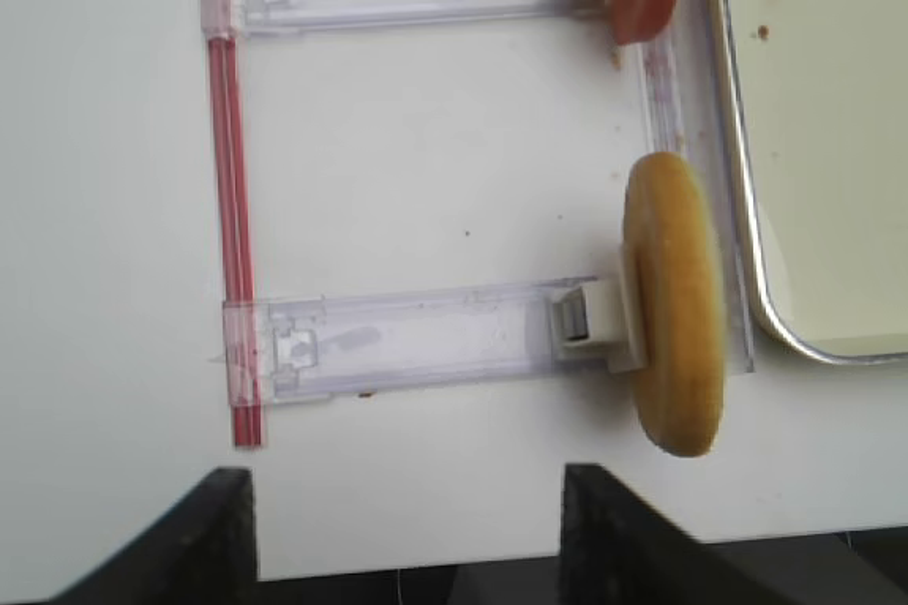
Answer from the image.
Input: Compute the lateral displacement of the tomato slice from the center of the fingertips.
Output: Right by 8.0cm.
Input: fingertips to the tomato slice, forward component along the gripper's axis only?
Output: 18.7cm.
